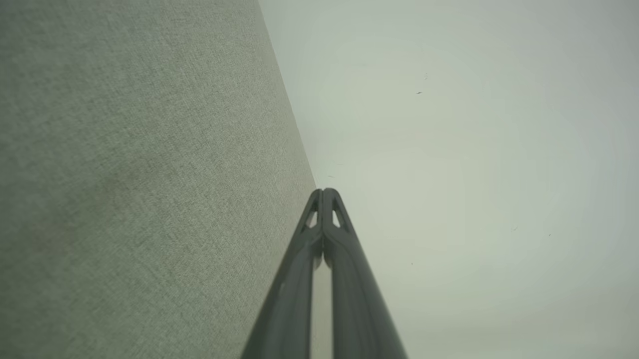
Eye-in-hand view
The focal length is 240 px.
Say the depth of point <129, 167>.
(1) 1.8 centimeters (2) 13.8 centimeters (3) 3.6 centimeters (4) 7.0 centimeters
Answer: 2
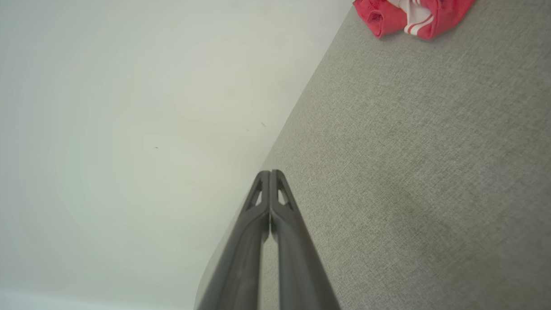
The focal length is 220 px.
Say the depth of point <47, 15>.
(1) 41.4 centimeters (2) 71.6 centimeters (3) 123.9 centimeters
Answer: 1
